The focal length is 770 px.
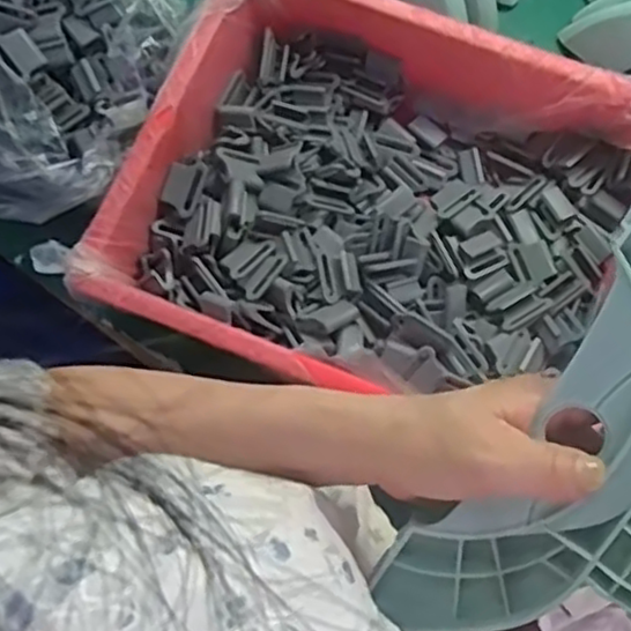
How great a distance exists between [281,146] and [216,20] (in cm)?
9.5

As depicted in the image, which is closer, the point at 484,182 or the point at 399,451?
the point at 399,451

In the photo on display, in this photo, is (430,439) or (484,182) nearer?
(430,439)

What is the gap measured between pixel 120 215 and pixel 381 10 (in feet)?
0.735

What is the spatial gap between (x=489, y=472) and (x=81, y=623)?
15.2cm

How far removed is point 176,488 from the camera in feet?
0.974

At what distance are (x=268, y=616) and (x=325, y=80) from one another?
1.385 ft

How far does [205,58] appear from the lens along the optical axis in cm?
54.5

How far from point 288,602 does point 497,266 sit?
1.046 ft

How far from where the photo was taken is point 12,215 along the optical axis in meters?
0.555

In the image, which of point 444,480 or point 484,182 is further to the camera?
point 484,182

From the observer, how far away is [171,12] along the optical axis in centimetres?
57.4

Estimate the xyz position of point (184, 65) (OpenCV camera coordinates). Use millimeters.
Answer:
(-86, -171, 537)

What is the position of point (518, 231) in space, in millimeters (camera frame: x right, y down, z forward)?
(150, -62, 545)

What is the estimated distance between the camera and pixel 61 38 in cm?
58.7

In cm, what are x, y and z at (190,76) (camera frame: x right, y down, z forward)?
(-8.2, -16.4, 53.9)

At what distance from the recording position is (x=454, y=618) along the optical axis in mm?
345

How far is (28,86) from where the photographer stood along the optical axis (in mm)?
569

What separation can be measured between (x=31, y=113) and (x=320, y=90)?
20.1cm

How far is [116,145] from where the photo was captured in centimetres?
55.6

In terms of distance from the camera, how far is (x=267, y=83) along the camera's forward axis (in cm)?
58.1
